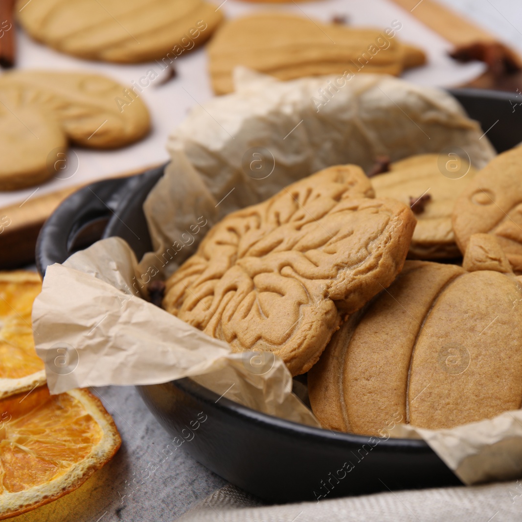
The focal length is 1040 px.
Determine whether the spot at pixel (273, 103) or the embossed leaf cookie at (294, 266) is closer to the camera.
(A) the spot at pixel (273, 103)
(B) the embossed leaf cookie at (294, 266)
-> B
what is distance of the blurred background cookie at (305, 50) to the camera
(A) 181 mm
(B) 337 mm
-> B
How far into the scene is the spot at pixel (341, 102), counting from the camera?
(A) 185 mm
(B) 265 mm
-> B
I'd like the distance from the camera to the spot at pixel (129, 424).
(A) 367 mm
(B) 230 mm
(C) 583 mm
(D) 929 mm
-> B
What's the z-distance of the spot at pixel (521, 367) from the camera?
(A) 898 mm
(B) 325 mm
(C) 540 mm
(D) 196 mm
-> D
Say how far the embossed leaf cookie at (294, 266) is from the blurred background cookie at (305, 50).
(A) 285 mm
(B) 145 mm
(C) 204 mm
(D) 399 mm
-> B
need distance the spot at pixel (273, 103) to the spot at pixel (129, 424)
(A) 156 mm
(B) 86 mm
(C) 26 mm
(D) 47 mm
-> B
